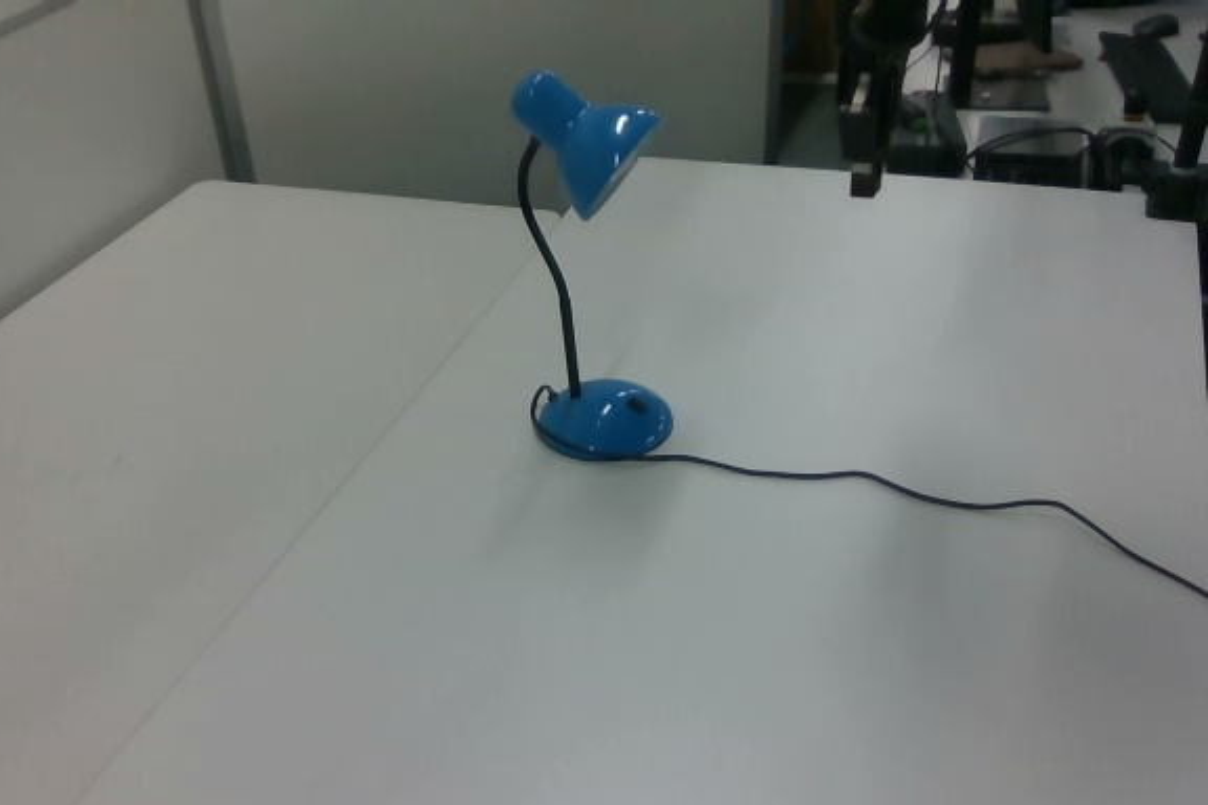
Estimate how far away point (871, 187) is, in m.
1.080
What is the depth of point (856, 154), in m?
1.044
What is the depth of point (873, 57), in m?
0.997
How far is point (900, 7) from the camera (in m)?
0.974
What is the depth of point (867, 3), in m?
0.986
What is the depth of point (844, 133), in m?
1.023
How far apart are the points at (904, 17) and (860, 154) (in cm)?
10.9
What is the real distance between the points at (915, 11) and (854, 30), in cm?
4.6
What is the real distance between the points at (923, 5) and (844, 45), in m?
0.065
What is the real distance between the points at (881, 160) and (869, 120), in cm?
9.0
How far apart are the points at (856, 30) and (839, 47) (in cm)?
2.1
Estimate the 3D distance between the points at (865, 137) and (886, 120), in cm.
3.3
